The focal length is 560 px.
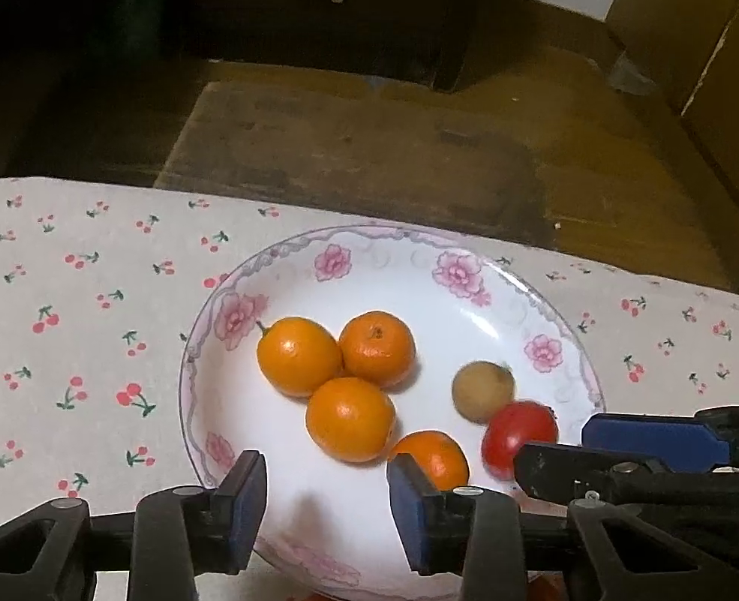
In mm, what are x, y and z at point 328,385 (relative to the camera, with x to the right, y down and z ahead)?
(-16, 34, 221)

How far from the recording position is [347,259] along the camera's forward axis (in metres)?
0.283

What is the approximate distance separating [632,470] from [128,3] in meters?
0.879

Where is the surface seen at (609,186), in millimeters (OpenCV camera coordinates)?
(431, -208, 929)

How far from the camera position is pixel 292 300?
0.268 metres

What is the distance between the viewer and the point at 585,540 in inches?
3.18

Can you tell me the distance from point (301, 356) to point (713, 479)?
0.163m

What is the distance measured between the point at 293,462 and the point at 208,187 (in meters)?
0.201

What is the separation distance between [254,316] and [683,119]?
106.3cm

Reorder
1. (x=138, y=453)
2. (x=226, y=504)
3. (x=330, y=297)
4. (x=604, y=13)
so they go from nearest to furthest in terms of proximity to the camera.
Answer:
1. (x=226, y=504)
2. (x=138, y=453)
3. (x=330, y=297)
4. (x=604, y=13)

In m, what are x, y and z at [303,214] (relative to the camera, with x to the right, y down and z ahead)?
(-0.038, -0.050, 0.321)

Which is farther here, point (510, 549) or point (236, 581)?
point (236, 581)

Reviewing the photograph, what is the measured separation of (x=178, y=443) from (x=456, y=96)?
931 mm

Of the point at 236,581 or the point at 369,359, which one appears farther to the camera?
the point at 369,359

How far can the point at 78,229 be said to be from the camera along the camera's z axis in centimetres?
28.7

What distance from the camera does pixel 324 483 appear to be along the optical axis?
221mm

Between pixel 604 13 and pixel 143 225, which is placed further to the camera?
pixel 604 13

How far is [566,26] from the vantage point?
1.252 metres

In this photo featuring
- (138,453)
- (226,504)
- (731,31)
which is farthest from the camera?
(731,31)

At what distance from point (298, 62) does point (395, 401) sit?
0.848m

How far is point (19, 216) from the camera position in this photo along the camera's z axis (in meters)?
0.286

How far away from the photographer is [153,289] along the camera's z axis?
10.76 inches

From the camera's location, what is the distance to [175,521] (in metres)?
0.089
